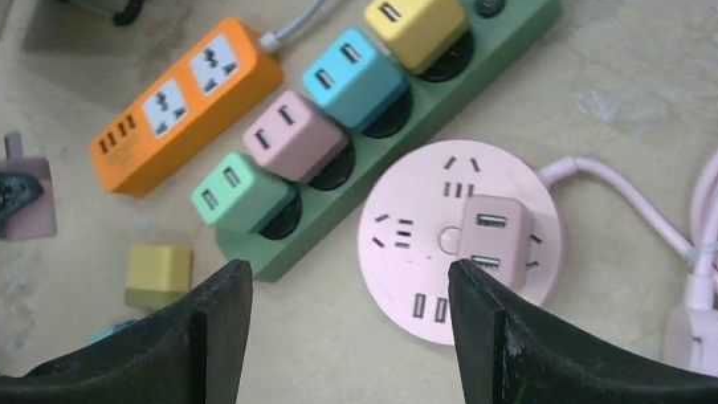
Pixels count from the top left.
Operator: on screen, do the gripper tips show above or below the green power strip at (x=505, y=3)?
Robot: below
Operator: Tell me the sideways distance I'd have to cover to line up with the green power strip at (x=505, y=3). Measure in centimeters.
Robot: 8.2 cm to the right
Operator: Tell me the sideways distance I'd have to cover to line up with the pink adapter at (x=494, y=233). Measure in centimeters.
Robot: 6.1 cm to the right
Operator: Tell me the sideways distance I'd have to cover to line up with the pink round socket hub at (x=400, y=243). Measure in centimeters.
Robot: 2.6 cm to the right
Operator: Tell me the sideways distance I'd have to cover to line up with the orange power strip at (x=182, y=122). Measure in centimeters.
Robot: 11.8 cm to the left
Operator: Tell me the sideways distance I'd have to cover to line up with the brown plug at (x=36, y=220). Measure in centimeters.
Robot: 18.0 cm to the left
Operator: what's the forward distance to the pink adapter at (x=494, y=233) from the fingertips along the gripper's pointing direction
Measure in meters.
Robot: ~0.050 m
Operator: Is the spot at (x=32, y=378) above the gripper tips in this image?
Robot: no
